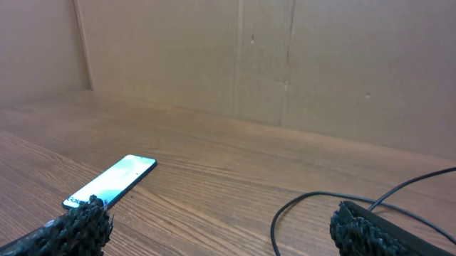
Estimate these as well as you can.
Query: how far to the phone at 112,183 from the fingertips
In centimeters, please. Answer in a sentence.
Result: Distance from the claw tips to the phone at 112,183 is estimated at 37.2 cm.
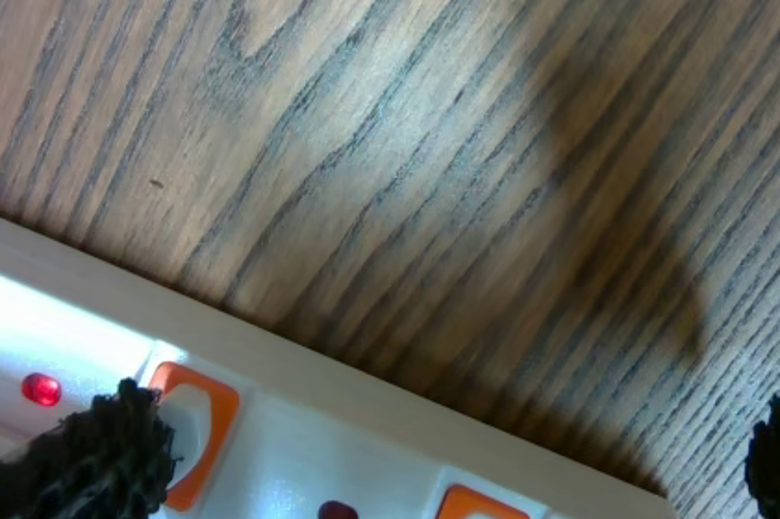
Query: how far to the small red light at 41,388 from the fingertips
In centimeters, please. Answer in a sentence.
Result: Distance from the claw tips to the small red light at 41,388 is estimated at 7.3 cm.
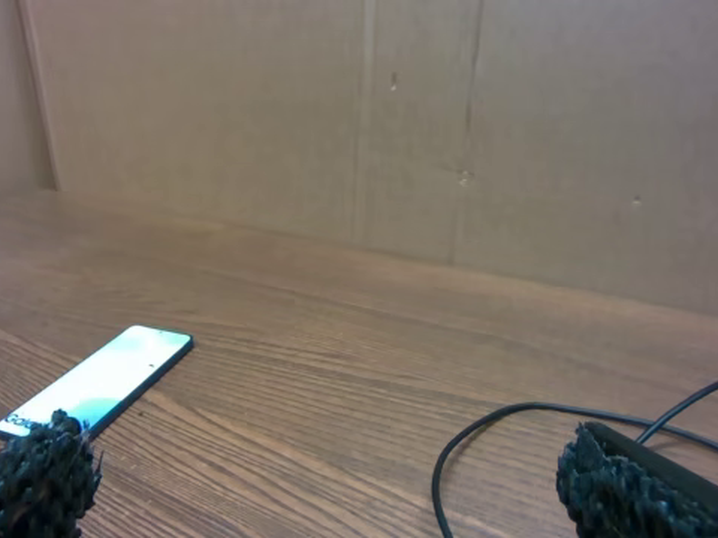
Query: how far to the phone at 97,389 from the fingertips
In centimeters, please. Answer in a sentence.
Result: Distance from the claw tips to the phone at 97,389 is estimated at 37.2 cm.
